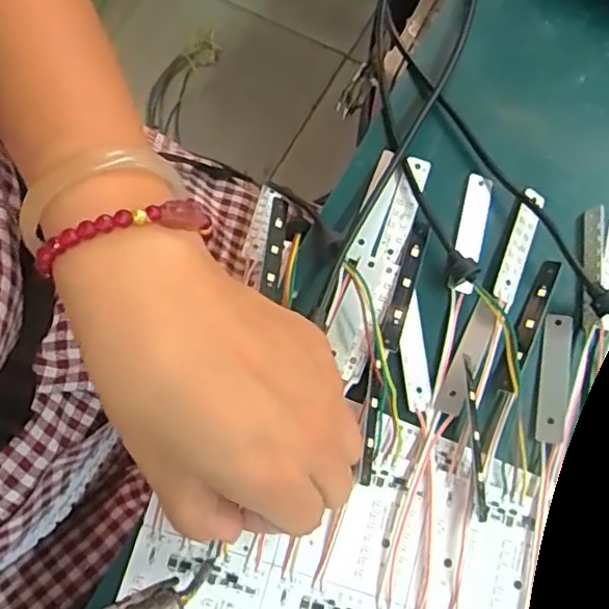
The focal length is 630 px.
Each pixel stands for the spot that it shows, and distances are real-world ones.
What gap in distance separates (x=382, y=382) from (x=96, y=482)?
19.0 cm

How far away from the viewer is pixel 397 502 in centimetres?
26.9

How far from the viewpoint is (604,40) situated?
1.079 ft

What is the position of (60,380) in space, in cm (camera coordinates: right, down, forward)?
(-12.4, 3.9, 32.1)

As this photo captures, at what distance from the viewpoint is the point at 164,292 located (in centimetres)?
20.6

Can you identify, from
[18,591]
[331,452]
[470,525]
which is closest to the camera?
[331,452]

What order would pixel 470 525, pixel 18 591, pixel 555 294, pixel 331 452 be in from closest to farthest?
pixel 331 452 → pixel 470 525 → pixel 555 294 → pixel 18 591

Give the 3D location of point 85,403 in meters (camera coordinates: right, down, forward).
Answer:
(-0.117, 0.053, 0.338)

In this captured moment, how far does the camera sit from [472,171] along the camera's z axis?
12.20 inches

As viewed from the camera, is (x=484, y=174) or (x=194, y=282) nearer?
(x=194, y=282)

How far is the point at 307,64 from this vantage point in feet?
3.710

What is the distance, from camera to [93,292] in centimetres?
20.2

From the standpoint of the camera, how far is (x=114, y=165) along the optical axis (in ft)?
0.717

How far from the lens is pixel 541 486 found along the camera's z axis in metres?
0.273

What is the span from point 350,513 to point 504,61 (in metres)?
0.245

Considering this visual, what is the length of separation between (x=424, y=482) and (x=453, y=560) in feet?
0.109

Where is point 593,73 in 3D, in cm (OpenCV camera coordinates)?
(15.0, -12.0, 32.6)

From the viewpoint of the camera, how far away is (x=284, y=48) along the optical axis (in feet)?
3.761

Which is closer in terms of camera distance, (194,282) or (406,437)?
(194,282)

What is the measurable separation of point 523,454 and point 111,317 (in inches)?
7.35

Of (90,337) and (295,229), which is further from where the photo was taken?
(295,229)

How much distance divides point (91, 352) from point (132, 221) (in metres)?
0.045

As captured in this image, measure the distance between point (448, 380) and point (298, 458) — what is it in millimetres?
99
